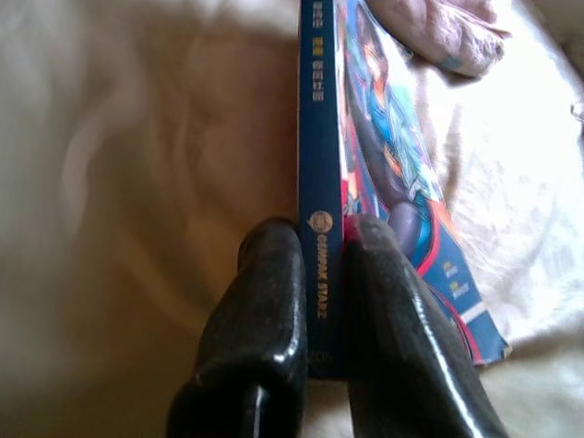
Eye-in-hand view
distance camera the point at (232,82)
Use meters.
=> roughly 0.129m
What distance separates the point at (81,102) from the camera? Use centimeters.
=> roughly 10.7cm
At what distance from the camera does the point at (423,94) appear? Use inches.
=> roughly 10.0in
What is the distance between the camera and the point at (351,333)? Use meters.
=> roughly 0.069m
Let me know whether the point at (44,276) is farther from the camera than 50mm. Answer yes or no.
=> yes
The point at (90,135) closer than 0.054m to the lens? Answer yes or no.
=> no
